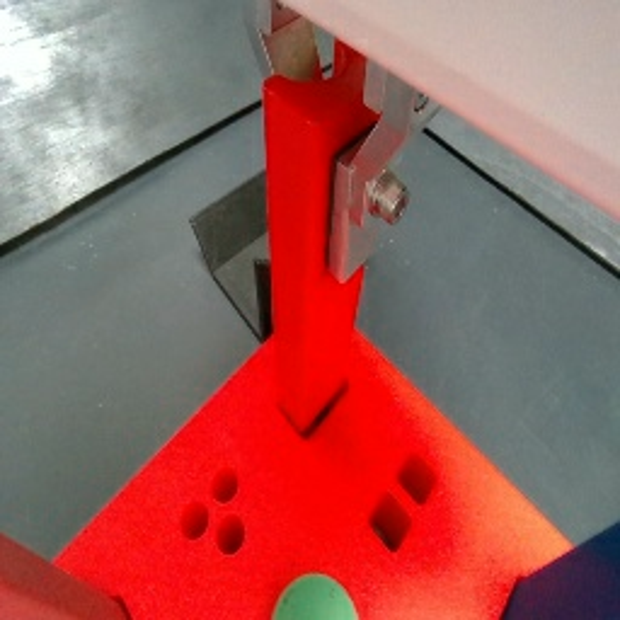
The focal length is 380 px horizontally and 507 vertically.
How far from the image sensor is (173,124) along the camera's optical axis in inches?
16.57

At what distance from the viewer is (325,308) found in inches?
6.53

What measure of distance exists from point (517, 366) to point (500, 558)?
14.7cm

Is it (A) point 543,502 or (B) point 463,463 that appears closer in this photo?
(B) point 463,463

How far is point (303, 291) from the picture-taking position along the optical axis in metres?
0.151

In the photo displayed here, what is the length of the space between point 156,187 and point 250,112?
0.478ft

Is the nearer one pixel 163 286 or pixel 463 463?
pixel 463 463

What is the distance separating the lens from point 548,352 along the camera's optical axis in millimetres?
309

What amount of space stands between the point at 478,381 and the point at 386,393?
0.349 ft

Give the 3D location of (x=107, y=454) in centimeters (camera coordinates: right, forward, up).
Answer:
(-13.7, 26.5, -7.5)

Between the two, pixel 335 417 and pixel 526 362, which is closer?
pixel 335 417

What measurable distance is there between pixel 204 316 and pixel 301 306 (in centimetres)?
18.7

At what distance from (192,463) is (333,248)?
13.1 cm

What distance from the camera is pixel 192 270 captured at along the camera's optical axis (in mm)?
349

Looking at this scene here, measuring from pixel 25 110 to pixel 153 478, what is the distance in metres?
0.318

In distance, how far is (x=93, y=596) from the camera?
0.488 feet

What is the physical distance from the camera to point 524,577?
17.8 centimetres

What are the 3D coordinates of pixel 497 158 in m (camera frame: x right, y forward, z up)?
(0.210, 0.406, 0.125)

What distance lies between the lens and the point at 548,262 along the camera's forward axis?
0.358 metres

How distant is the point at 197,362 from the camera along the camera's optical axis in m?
0.302

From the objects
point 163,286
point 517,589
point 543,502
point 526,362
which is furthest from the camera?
point 163,286

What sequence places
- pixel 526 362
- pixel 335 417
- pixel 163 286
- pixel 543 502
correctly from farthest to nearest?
pixel 163 286, pixel 526 362, pixel 543 502, pixel 335 417

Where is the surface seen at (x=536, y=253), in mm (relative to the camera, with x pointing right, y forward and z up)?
(226, 363, 43)
